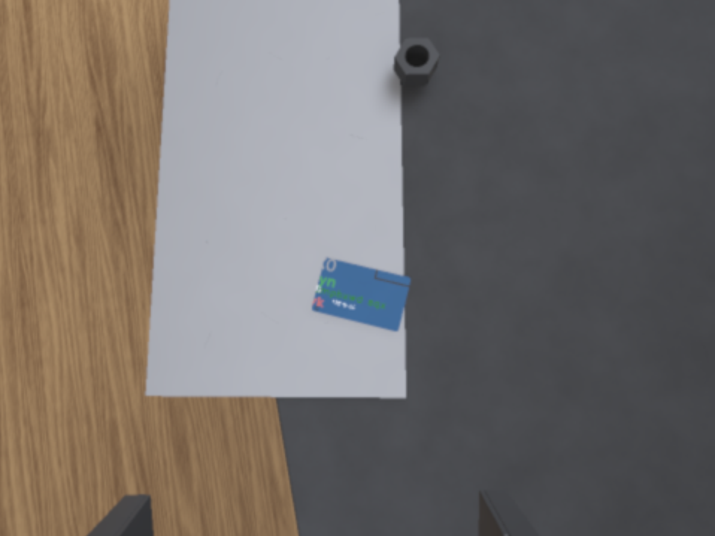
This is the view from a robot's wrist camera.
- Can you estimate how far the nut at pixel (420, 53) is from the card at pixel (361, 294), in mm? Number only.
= 253
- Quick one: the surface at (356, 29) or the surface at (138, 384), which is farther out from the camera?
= surface at (138, 384)
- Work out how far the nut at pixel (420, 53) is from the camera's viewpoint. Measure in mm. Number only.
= 470
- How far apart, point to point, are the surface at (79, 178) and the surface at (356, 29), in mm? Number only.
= 1299
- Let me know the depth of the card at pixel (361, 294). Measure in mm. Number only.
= 432
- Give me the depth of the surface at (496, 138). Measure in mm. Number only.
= 462
